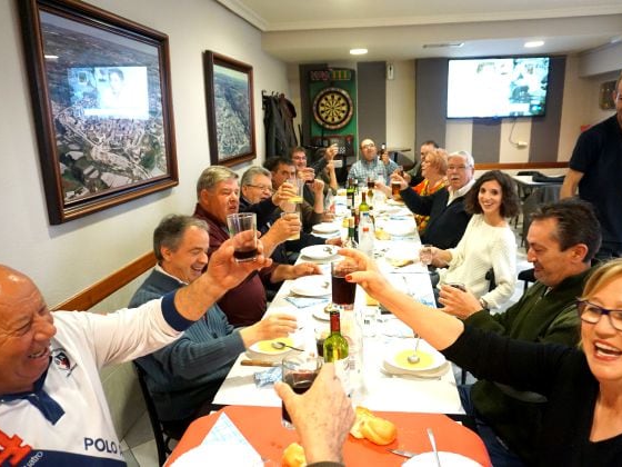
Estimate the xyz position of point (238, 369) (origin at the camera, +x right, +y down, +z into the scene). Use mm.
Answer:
(-250, 469, 1570)

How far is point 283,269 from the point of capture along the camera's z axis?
273 cm

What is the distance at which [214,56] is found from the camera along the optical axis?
4095 mm

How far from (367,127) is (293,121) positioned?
1252mm

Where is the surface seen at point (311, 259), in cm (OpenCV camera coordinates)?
(1, 17, 291)

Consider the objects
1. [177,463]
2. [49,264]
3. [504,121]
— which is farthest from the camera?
[504,121]

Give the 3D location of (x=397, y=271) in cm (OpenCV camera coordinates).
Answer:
(51, 22, 263)

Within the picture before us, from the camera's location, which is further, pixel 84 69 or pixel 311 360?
pixel 84 69

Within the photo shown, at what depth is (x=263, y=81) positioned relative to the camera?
5951 mm

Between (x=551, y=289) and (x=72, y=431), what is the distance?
60.3 inches

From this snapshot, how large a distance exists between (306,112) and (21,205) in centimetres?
616

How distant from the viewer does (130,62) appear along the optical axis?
2.71 meters

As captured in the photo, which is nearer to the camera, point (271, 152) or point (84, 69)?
point (84, 69)

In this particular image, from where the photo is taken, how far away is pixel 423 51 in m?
6.44

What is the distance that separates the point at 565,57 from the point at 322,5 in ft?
15.0

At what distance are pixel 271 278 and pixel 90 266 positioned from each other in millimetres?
986

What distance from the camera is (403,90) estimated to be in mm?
7571

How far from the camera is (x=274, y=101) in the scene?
6036 millimetres

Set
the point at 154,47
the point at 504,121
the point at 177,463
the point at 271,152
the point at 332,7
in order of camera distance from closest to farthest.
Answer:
the point at 177,463 → the point at 154,47 → the point at 332,7 → the point at 271,152 → the point at 504,121

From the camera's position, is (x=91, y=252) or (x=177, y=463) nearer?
(x=177, y=463)

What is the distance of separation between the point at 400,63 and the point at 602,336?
282 inches

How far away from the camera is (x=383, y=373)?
59.9 inches

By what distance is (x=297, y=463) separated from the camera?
1049 mm
